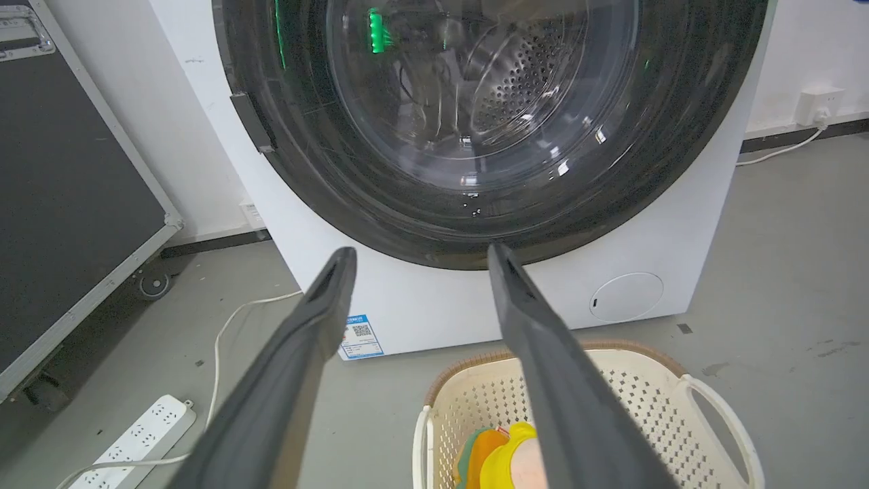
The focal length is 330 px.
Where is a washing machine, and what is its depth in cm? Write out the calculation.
Position in the image: (442, 126)
Opposite edges: (242, 179), (730, 179)
Apparent span = 730 - 242 = 488 px
Physical span: about 61.3 cm
Distance from the camera = focal length * physical span / apparent span = 330 * 61.3 / 488 = 41.5 cm
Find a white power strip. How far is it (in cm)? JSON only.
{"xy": [146, 442], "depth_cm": 56.5}
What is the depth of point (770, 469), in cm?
37.7
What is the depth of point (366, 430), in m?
0.529
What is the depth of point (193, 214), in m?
1.091
